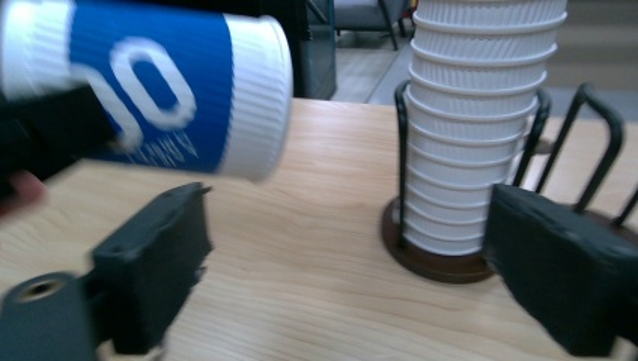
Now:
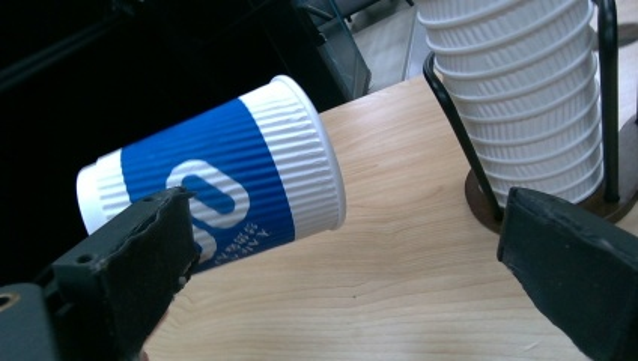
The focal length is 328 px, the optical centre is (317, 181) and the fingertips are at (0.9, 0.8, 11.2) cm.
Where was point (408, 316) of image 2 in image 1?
[290, 302]
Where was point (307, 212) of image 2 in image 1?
[242, 151]
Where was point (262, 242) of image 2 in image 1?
[188, 162]
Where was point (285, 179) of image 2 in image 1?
[237, 109]
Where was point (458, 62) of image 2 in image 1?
[426, 95]
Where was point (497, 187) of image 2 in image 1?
[409, 217]
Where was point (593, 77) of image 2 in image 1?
[514, 157]
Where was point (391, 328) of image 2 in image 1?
[270, 308]
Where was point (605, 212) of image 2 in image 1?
[474, 270]
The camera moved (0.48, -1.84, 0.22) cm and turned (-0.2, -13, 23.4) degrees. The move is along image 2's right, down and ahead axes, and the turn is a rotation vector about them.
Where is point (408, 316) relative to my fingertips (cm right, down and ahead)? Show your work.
Same point in image 1: (290, 302)
Lens distortion: small
Corrected for the turn = (290, 302) rotated by (0.2, 13, -23.4) degrees = (414, 289)
Shift in y = 289 - 316 = -27 px
Pixels from centre = 289 - 181 = 108 px
Depth = (focal length * move down - pixels from centre * move ahead) / shift = (328 * (-1.84) - 108 * 0.22) / (-27) = (-603.52 - 23.76) / (-27) = -627.28 / (-27) = 23.2 cm
Right of the camera = (x - centre x) * depth / focal length = (408 - 317) * 23.2 / 328 = 6.4 cm
Down from the camera = (y - centre y) * depth / focal length = (316 - 181) * 23.2 / 328 = 9.5 cm
Offset = (right, down, depth) - fingertips = (6.4, 9.5, 23.2) - (0.9, 0.8, 11.2) = (5.5, 8.7, 12.0) cm
Would closing now pinch that exact spot? no
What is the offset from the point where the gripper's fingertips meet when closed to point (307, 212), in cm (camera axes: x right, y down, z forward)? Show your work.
Same point in image 1: (242, 151)
Lens distortion: small
Corrected for the turn = (242, 151) rotated by (0.2, 13, -23.4) degrees = (310, 167)
Shift in y = 167 - 212 = -45 px
Pixels from centre = 167 - 181 = -14 px
Depth = (focal length * move down - pixels from centre * move ahead) / shift = (328 * (-1.84) - (-14) * 0.22) / (-45) = (-603.52 - (-3.08)) / (-45) = -600.44 / (-45) = 13.3 cm
Right of the camera = (x - centre x) * depth / focal length = (307 - 317) * 13.3 / 328 = -0.4 cm
Down from the camera = (y - centre y) * depth / focal length = (212 - 181) * 13.3 / 328 = 1.3 cm
Offset = (right, down, depth) - fingertips = (-0.4, 1.3, 13.3) - (0.9, 0.8, 11.2) = (-1.3, 0.5, 2.1) cm
Would closing now pinch that exact spot? no
